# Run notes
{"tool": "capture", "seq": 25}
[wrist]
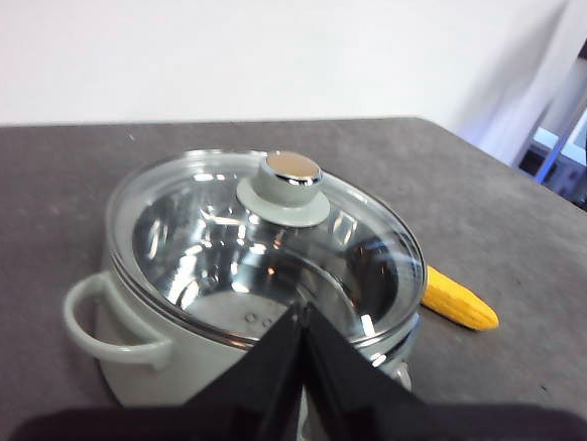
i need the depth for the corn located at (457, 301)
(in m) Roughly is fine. 0.50
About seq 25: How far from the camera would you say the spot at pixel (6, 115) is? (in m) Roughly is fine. 0.64
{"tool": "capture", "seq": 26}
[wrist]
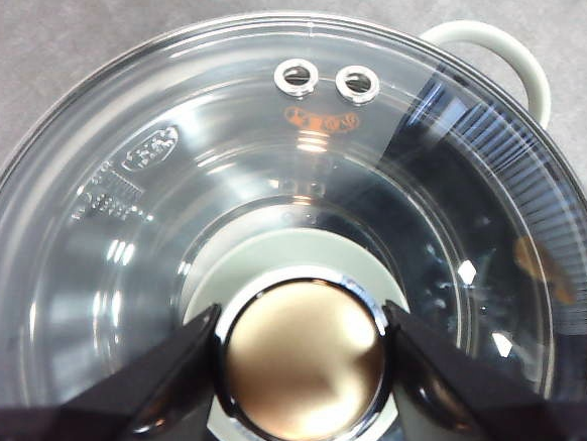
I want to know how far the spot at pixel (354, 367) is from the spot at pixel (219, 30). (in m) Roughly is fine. 0.13
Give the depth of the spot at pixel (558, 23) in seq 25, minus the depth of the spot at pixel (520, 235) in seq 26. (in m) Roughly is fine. 1.10
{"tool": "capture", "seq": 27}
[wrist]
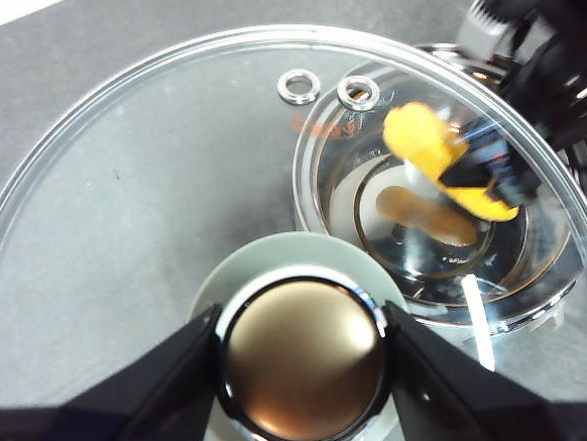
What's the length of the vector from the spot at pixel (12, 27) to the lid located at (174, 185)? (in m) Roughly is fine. 0.35
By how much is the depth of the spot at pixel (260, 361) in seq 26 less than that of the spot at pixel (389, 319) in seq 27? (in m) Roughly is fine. 0.02
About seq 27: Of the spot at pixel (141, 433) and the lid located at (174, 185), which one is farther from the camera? lid located at (174, 185)
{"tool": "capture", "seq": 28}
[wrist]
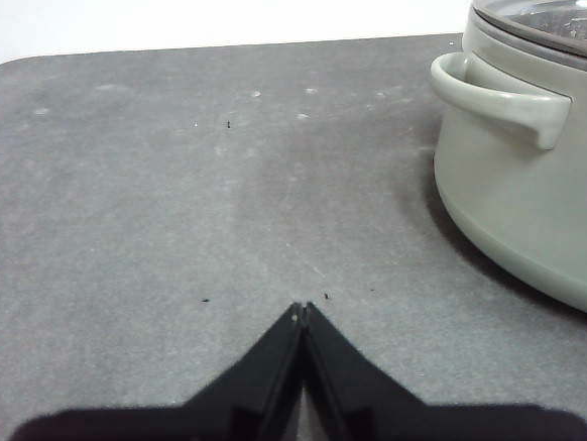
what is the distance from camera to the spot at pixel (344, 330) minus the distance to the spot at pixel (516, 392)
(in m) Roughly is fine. 0.03
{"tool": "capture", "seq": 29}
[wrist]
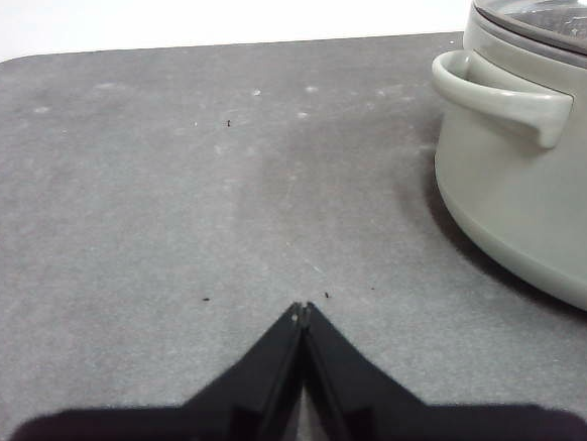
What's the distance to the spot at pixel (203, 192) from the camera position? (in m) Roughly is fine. 0.36
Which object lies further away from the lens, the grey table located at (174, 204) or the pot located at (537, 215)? grey table
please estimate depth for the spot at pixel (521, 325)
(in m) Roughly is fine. 0.25
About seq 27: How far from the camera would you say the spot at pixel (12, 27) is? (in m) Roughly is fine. 0.64
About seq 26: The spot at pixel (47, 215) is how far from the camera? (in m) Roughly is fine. 0.16
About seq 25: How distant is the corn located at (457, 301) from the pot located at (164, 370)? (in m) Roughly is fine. 0.35
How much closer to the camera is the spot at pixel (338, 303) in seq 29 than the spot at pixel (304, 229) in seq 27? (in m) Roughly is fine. 0.14
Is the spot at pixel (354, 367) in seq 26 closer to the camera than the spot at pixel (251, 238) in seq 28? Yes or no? Yes.
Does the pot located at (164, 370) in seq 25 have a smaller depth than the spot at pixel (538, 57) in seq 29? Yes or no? No.
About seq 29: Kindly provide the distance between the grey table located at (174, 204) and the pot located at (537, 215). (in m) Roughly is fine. 0.25
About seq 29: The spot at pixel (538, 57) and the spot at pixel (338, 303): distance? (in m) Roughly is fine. 0.16
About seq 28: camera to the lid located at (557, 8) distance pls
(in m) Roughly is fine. 0.31
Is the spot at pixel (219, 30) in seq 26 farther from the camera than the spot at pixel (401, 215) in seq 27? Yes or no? No.
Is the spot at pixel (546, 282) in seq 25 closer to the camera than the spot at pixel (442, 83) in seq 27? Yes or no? No.
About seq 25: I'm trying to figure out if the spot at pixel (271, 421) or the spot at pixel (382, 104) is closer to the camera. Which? spot at pixel (271, 421)
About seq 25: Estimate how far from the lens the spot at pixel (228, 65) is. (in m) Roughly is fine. 0.78
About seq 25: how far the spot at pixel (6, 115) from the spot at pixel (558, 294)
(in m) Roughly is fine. 0.80
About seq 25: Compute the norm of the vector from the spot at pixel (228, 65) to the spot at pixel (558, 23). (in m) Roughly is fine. 1.03
